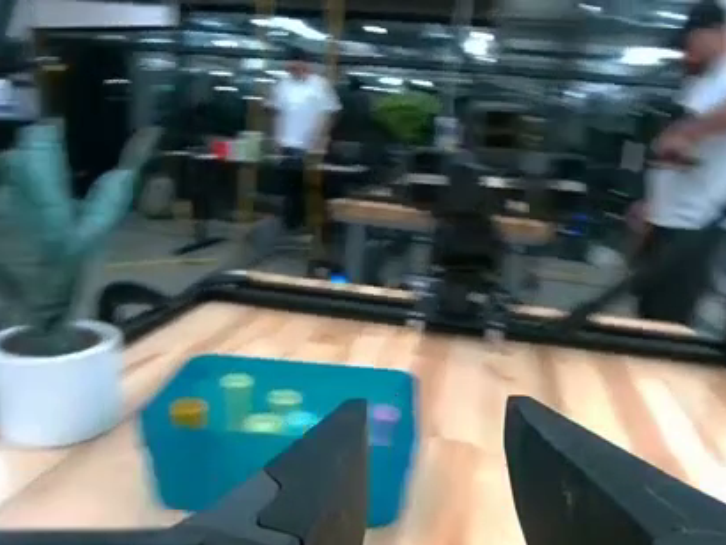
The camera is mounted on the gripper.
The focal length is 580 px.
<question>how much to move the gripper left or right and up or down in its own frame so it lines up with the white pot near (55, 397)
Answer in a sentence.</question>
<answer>Shift 10.6 inches to the left and 5.7 inches down.</answer>
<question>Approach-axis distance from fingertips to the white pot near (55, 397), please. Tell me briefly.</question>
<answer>About 11.5 inches along the axis.</answer>
